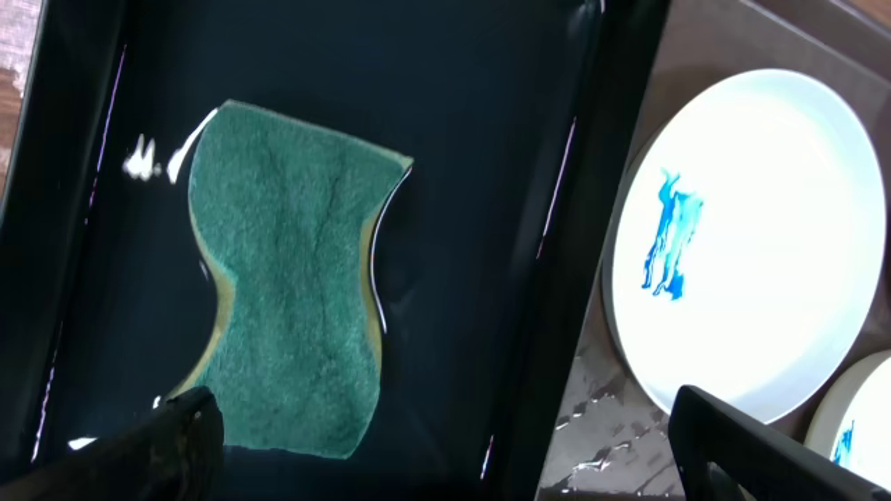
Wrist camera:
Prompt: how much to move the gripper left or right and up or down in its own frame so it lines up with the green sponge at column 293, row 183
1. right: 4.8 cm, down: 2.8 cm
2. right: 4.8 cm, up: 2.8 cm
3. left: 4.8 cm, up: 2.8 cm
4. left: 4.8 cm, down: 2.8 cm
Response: 3.

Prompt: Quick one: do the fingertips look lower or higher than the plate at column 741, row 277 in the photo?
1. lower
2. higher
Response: 1.

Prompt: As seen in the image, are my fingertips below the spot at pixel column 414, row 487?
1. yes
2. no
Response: 2.

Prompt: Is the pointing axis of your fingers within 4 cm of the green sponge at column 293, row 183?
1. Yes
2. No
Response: 2.

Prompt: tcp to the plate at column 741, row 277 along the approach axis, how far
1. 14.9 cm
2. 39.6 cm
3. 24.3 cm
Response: 1.

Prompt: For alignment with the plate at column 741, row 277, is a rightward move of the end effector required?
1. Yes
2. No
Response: 1.

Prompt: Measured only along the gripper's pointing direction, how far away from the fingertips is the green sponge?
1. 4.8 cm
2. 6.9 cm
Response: 2.

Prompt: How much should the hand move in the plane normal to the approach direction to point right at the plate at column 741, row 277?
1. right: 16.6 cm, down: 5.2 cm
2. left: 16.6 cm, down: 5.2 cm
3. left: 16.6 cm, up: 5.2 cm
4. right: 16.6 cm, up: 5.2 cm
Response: 1.

